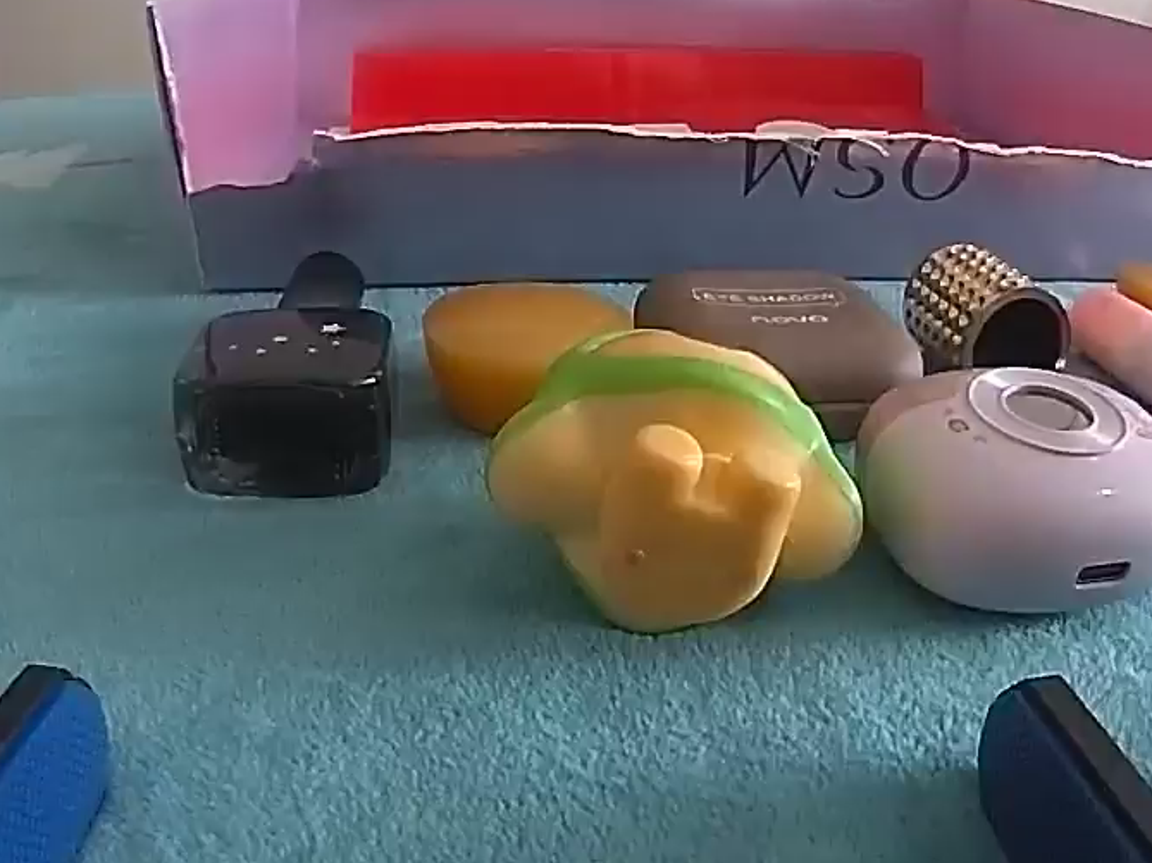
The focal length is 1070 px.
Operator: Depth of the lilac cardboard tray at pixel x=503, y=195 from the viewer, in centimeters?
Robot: 23.1 cm.
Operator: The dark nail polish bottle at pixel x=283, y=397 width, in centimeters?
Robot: 3.4 cm.
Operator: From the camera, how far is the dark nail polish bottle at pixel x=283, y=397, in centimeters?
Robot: 15.8 cm.
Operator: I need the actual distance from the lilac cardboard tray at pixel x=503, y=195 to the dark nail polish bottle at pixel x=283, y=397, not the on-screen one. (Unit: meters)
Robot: 0.090 m.
